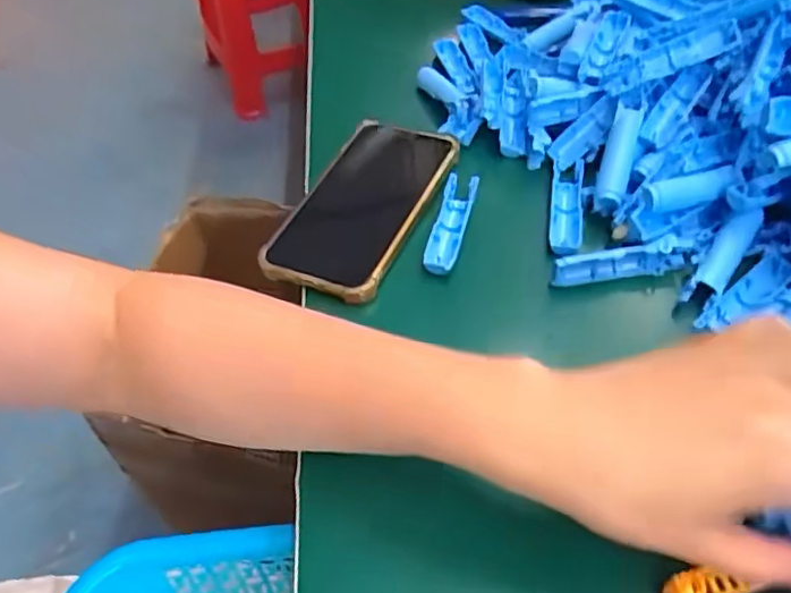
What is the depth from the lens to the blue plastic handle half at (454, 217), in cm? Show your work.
Edge pixels: (473, 174), (442, 276)
Real size across the view ~ 6.5 cm
Size in pixels = sqrt((473 - 442)**2 + (276 - 174)**2) = 107 px
Focal length ~ 630 px
Depth = focal length * real size / size in pixels = 630 * 6.5 / 107 = 38.3 cm
